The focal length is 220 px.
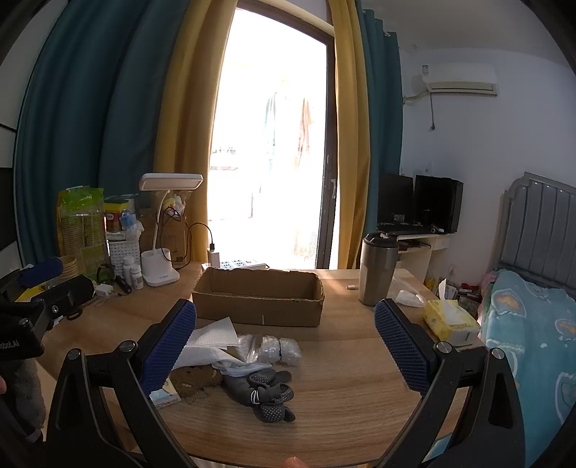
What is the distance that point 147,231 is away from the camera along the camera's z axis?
1.907ft

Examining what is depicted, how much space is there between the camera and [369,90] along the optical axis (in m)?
1.04

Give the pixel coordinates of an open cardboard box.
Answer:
(259, 296)

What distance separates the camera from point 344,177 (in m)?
1.09

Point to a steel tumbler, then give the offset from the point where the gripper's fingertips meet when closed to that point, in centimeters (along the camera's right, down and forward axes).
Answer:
[378,268], offset (20.7, 3.5, 32.6)

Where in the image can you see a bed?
(532, 324)

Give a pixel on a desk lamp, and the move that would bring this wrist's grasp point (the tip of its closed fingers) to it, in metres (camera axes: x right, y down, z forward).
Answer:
(160, 260), offset (-0.350, 0.032, 0.427)

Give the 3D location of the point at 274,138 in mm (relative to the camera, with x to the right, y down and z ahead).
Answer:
(-72, -713, 1518)

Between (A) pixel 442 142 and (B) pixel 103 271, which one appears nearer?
(B) pixel 103 271

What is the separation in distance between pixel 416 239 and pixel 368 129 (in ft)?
3.14

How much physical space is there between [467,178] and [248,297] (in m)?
2.12

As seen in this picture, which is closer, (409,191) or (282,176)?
(282,176)

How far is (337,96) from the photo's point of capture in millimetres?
1028

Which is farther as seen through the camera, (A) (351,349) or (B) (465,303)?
(B) (465,303)

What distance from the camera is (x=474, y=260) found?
57.89 inches

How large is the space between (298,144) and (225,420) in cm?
164.6

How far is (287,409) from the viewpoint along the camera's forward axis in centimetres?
21.2

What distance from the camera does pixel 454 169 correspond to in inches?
60.61

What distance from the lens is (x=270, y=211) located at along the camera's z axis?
153.2cm

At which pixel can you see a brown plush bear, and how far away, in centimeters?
[196,377], 24.0 centimeters

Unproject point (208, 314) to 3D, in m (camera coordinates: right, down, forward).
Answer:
(-0.151, 0.159, 0.411)

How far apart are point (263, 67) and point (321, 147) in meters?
0.81
